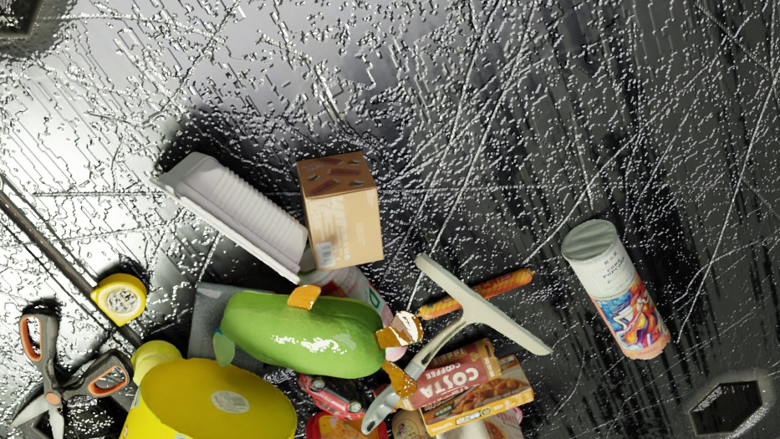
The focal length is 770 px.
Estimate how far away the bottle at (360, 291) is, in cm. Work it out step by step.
Edges: (301, 259), (407, 349)
Actual size across the line of sight ≈ 17.2 cm
Apparent size = √((407 - 301)² + (349 - 259)²) = 139 px
Distance from the camera = focal length · actual size / apparent size = 770 · 17.2 / 139 = 95.3 cm
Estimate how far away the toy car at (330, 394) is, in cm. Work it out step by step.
Edges: (297, 374), (363, 415)
Actual size across the line of sight ≈ 10.5 cm
Apparent size = √((363 - 297)² + (415 - 374)²) = 78 px
Distance from the camera = focal length · actual size / apparent size = 770 · 10.5 / 78 = 103.7 cm
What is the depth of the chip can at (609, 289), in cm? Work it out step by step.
Edges: (580, 224), (650, 359)
Actual size across the line of sight ≈ 20.1 cm
Apparent size = √((650 - 580)² + (359 - 224)²) = 152 px
Distance from the camera = focal length · actual size / apparent size = 770 · 20.1 / 152 = 101.8 cm
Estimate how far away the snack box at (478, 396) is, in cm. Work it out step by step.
Edges: (424, 422), (526, 377)
Actual size across the line of sight ≈ 15.6 cm
Apparent size = √((526 - 424)² + (422 - 377)²) = 111 px
Distance from the camera = focal length · actual size / apparent size = 770 · 15.6 / 111 = 108.2 cm
